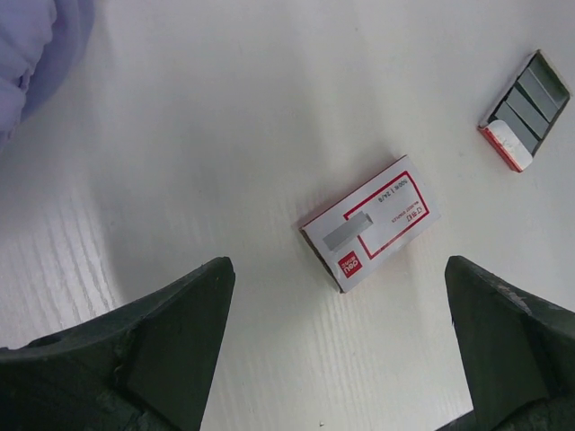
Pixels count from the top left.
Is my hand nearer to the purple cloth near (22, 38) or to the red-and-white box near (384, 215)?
The red-and-white box

